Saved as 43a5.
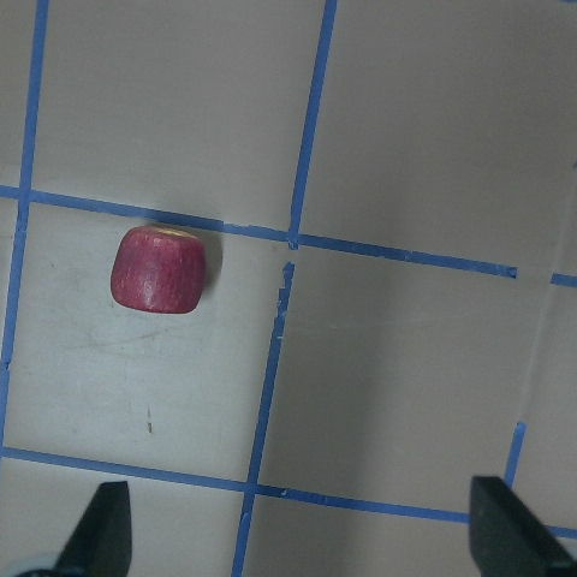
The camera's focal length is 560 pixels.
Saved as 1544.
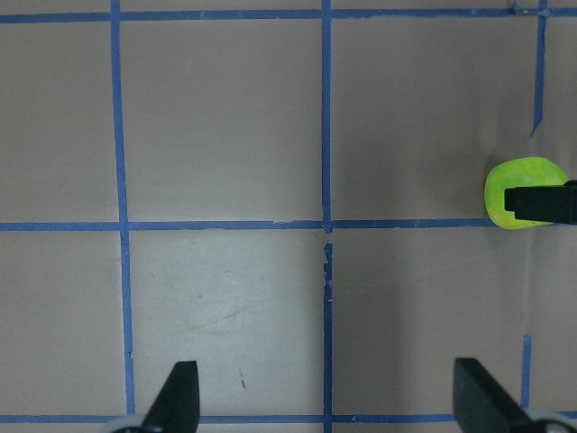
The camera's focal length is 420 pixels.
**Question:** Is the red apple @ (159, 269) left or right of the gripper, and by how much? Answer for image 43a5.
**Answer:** left by 8.7 centimetres

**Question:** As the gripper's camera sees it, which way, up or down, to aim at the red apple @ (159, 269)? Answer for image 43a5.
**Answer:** up

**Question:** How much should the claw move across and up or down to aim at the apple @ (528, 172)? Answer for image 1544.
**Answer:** right by 22.8 centimetres / up by 7.4 centimetres

